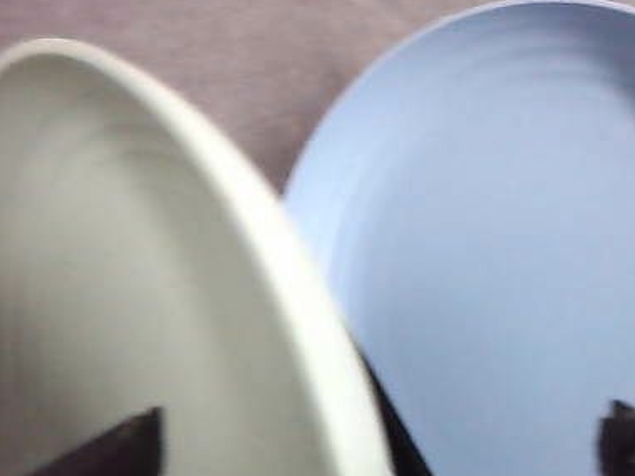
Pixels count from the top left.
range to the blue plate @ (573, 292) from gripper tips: 127 mm
